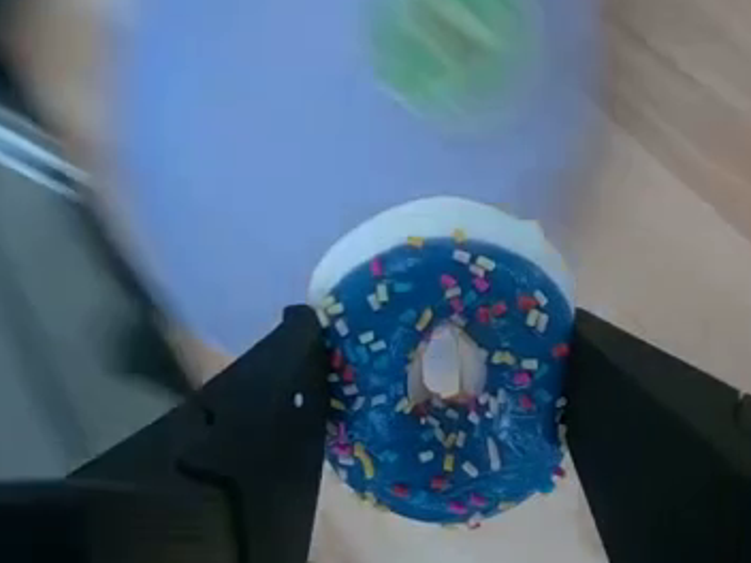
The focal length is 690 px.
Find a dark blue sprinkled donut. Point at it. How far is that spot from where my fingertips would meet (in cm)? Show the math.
Where the fingertips would meet: pixel (444, 332), depth ≈ 10.9 cm
Dark blue sprinkled donut: pixel (446, 459), depth ≈ 9.9 cm
Forward = object depth − fingertip depth = 9.9 − 10.9 = -1.0 cm
Right of the fingertips ≈ -0.1 cm
Down from the fingertips ≈ 1.7 cm
Distance = √(forward² + right² + down²) = √((-1.0)² + (-0.1)² + 1.7²) = 2.0 cm
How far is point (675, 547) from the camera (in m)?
0.071
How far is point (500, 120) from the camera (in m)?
0.188
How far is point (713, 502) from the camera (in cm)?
6.4
